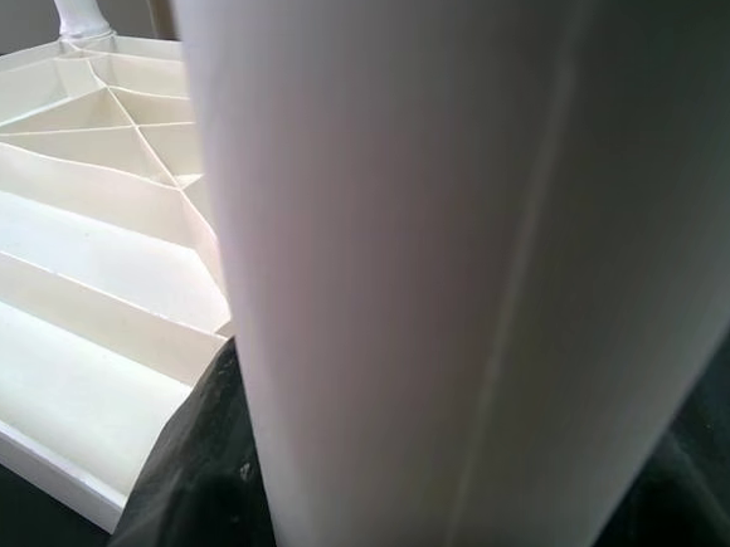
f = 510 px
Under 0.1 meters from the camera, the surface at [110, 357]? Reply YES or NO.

NO

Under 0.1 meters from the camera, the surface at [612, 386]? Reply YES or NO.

YES

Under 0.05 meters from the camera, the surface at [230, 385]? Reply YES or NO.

NO

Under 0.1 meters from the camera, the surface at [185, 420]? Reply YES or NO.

YES

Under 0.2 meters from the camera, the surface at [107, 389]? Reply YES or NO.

YES

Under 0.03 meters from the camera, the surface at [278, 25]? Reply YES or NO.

NO

